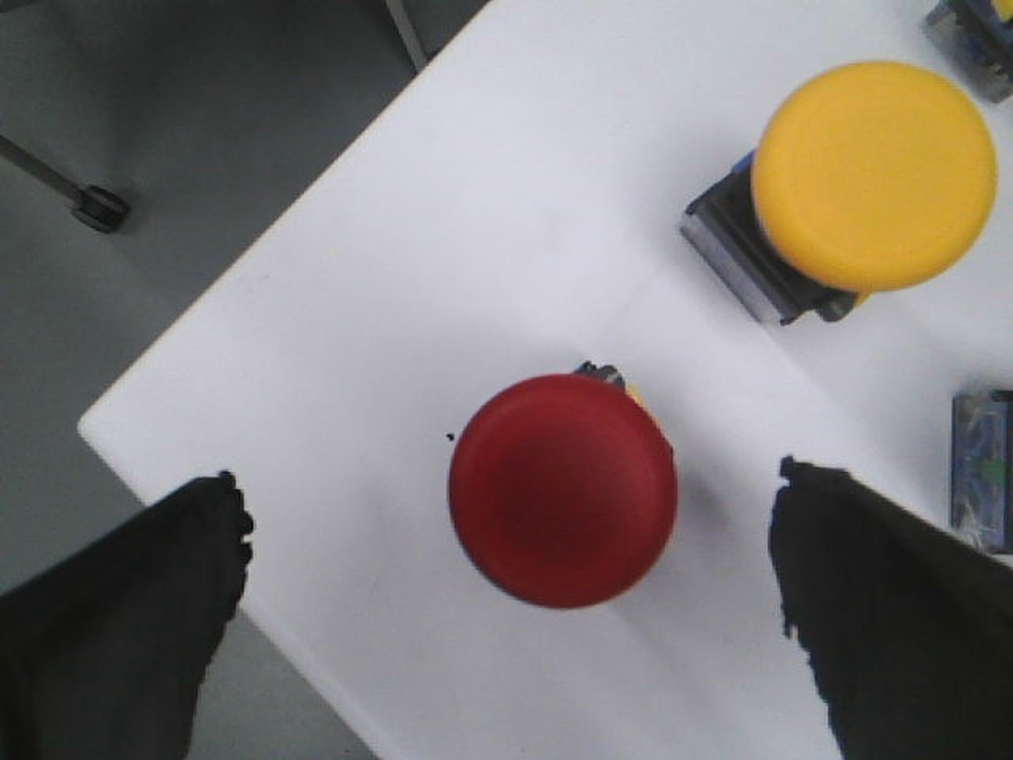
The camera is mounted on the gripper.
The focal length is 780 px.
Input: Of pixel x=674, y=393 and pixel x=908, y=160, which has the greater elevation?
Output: pixel x=908, y=160
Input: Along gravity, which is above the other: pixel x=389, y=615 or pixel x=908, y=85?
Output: pixel x=908, y=85
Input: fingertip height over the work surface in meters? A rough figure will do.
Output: 0.09 m
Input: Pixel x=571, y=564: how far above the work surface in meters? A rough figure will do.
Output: 0.07 m
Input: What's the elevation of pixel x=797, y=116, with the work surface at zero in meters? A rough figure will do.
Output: 0.07 m
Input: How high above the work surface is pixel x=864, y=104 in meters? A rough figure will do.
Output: 0.08 m
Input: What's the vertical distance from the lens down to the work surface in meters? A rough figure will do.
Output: 0.21 m
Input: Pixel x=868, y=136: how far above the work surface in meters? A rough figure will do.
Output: 0.08 m
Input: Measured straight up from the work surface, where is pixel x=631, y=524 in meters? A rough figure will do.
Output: 0.07 m
